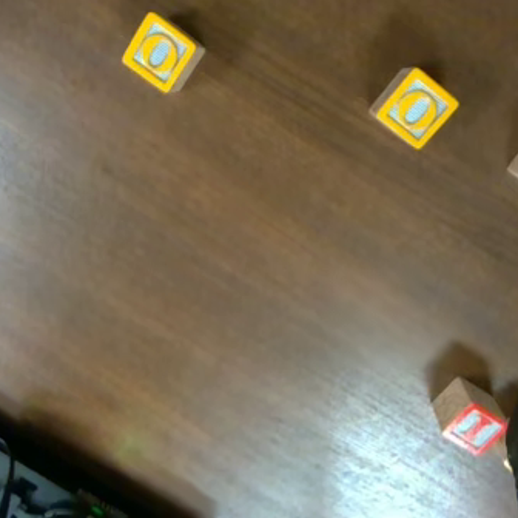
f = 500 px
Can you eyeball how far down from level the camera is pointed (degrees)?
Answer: 70°
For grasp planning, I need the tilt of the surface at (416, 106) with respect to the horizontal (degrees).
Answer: 1°
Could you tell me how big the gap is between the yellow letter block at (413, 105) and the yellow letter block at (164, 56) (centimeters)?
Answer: 9 centimetres
